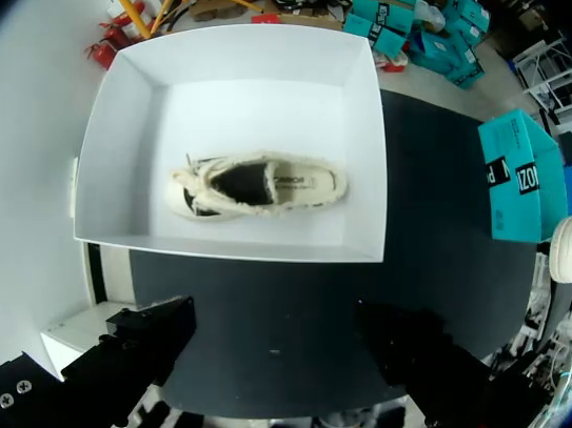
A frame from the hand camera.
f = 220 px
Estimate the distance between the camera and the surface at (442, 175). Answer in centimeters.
36.8 cm.
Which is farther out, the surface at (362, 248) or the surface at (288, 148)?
The surface at (288, 148).
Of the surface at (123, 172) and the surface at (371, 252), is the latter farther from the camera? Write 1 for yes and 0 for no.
0
